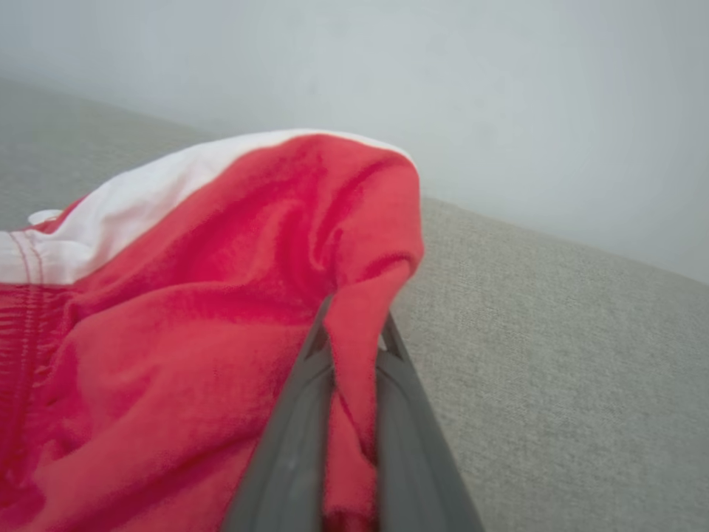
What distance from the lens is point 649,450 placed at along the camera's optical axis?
13.6cm

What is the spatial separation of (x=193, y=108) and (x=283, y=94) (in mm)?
125

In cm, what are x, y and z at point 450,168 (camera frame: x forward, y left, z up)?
(40.4, -10.7, 10.7)

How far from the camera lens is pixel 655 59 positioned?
294 millimetres

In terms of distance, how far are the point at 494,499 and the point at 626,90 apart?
1.182ft

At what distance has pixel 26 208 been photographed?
0.19 metres

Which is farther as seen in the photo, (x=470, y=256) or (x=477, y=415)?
(x=470, y=256)

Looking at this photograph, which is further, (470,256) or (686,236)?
(686,236)

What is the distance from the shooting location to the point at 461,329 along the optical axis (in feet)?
0.55

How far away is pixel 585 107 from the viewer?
0.33 meters

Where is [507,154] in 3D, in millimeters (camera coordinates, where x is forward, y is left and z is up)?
(376, -159, 115)

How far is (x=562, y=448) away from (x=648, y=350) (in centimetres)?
8.8

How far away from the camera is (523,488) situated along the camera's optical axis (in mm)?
120

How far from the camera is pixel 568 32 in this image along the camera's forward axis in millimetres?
303

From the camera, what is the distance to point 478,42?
32.7 cm

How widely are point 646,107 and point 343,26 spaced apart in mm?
285
